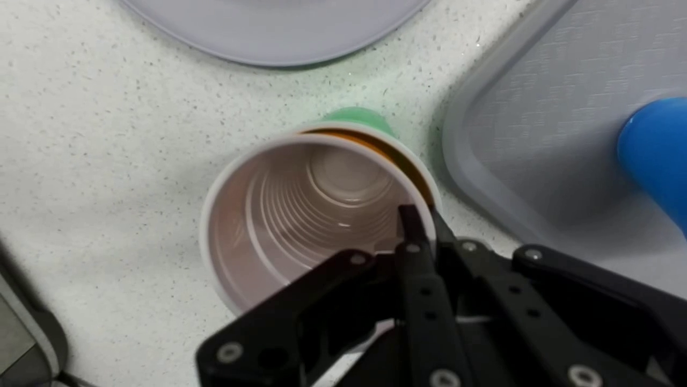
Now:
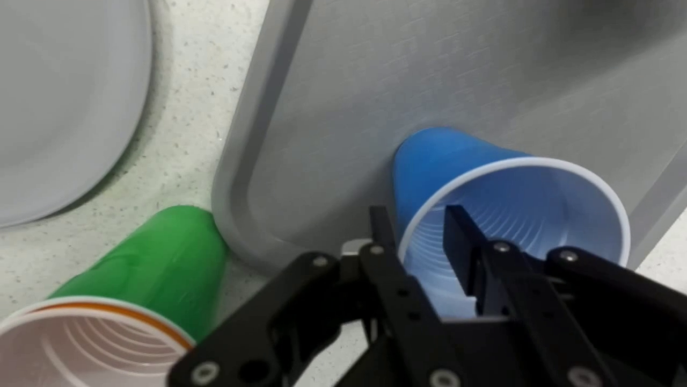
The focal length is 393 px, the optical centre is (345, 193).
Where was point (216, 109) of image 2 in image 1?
[491, 13]
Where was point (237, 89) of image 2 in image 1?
[520, 0]
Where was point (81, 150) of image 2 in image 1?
[357, 12]
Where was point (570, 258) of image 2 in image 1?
on the gripper
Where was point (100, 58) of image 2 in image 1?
out of view
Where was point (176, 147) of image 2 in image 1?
[433, 39]
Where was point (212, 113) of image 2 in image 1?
[485, 16]
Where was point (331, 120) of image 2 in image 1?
[590, 60]
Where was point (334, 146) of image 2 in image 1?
[577, 87]
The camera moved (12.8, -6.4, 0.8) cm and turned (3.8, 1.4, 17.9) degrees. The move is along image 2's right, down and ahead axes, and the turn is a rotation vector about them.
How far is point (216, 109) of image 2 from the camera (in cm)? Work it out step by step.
Same point in image 1: (491, 13)
Lens distortion: small
Without the rotation = (491, 13) rotated by (-3.8, -1.4, -17.9) degrees = (420, 11)
Parallax in x = 420 - 216 = 204 px
Pixels from centre = 420 - 345 = 75 px
Depth = (focal length · move right - pixels from centre · move ahead) / parallax = (393 · 12.8 - 75 · 0.8) / 204 = (5030.4 - 60) / 204 = 4970.4 / 204 = 24.4 cm
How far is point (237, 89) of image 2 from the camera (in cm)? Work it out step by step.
Same point in image 1: (520, 0)
Lens distortion: small
Without the rotation = (520, 0) rotated by (-3.8, -1.4, -17.9) degrees = (442, -8)
Parallax in x = 442 - 237 = 205 px
Pixels from centre = 442 - 345 = 97 px
Depth = (focal length · move right - pixels from centre · move ahead) / parallax = (393 · 12.8 - 97 · 0.8) / 205 = (5030.4 - 77.6) / 205 = 4952.8 / 205 = 24.2 cm
